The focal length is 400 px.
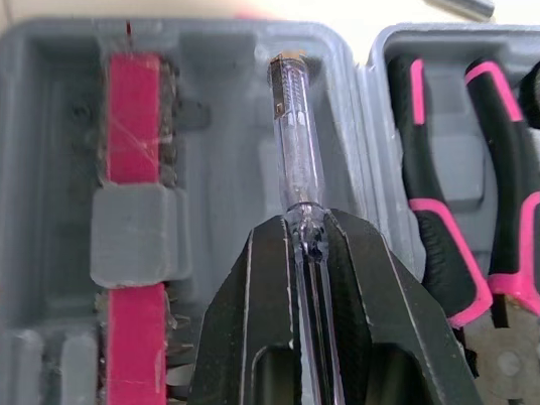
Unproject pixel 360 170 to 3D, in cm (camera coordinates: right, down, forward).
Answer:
(3.0, -1.1, 13.2)

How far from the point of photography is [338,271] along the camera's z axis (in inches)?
2.98

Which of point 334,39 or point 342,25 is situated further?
point 342,25

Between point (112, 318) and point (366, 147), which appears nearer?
point (112, 318)

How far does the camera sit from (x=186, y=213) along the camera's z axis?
0.415 ft

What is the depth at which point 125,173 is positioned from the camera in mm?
121

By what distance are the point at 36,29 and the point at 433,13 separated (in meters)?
0.153

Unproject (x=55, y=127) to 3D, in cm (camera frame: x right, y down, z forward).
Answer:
(-7.2, -2.5, 13.1)

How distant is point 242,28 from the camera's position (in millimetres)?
136

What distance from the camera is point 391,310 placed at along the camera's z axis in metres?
0.062

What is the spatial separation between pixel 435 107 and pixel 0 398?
0.169 m

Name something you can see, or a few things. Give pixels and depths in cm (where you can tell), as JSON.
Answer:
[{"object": "clear tester screwdriver", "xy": [293, 132]}, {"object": "pink bar", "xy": [134, 113], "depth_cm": 12.6}]

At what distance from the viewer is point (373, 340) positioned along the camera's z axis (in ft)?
0.187

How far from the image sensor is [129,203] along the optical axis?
0.119m

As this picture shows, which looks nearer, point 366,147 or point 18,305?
point 18,305

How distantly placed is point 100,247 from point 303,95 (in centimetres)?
7.6

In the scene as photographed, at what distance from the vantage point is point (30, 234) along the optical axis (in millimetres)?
120
